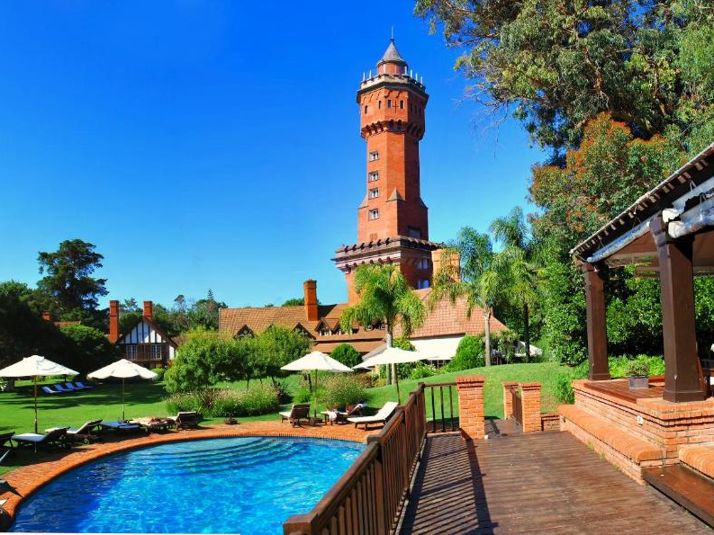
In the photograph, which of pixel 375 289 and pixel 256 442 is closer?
pixel 256 442

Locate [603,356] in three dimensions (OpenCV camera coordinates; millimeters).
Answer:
(4532, 1637, 10120)

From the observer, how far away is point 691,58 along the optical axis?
18.0 m

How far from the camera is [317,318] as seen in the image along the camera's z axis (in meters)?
51.0

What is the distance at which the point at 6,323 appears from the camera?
36.9 m

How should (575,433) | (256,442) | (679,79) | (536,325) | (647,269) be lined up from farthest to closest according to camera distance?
(536,325), (679,79), (256,442), (647,269), (575,433)

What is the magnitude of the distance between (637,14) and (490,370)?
619 inches

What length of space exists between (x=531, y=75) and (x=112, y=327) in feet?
144

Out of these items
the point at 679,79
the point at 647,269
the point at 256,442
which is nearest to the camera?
the point at 647,269

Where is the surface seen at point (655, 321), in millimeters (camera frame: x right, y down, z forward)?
(8792, 1594, 16201)

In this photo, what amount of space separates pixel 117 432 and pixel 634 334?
653 inches

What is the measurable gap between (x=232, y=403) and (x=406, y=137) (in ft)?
141

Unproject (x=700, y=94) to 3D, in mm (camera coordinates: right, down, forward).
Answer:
(11394, -5724, 18143)

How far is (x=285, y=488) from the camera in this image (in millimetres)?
12869

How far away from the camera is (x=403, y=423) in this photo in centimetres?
643

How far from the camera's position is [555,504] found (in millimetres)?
5551

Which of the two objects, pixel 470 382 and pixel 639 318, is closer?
pixel 470 382

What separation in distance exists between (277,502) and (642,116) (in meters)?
18.0

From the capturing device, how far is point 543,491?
6.07 m

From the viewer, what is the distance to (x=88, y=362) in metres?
43.5

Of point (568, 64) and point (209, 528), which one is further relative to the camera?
point (568, 64)

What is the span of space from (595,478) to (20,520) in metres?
9.69

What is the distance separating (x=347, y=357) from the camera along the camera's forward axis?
35134 millimetres
